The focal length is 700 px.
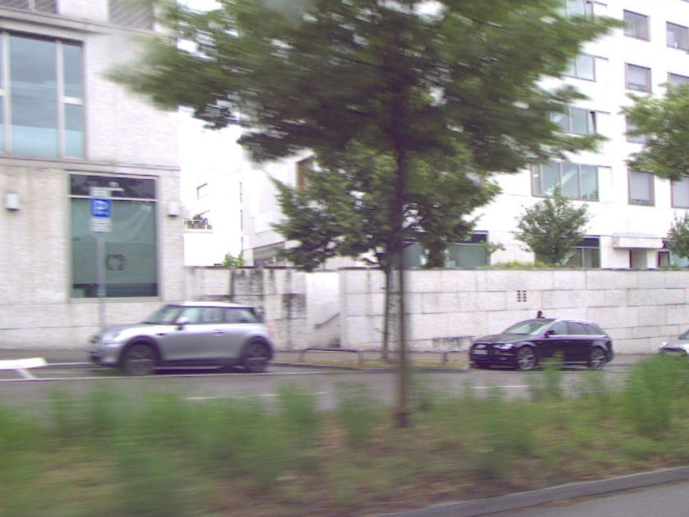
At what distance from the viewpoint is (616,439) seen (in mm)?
6992

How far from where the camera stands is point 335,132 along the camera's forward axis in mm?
7136

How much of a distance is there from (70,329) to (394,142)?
15682mm

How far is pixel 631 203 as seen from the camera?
40599 mm

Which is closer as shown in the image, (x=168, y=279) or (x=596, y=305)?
(x=168, y=279)

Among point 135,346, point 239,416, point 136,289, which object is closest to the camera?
point 239,416

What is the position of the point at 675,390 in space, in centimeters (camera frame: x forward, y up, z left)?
(858, -155, -404)

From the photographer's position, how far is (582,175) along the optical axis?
39.7 metres

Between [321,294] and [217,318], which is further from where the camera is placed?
[321,294]

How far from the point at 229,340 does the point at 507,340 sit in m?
8.02

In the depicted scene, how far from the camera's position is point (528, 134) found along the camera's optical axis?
6.42 metres

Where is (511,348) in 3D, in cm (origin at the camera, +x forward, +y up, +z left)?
(1861, -230, -443)

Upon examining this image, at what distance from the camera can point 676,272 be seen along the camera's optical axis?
3450 cm

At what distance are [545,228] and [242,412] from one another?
87.5 ft

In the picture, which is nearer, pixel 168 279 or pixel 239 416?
pixel 239 416

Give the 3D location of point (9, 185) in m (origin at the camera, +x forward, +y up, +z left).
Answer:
(19.24, 1.93, 9.24)

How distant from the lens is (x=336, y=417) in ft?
20.6

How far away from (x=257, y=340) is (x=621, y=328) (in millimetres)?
22663

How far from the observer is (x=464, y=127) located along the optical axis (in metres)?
6.56

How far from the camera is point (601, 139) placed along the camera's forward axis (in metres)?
7.45

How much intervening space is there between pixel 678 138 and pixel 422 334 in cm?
1509

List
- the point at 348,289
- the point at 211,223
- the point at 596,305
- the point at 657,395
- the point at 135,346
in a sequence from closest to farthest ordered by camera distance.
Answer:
the point at 657,395
the point at 135,346
the point at 348,289
the point at 596,305
the point at 211,223

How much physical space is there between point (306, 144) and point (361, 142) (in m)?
1.60
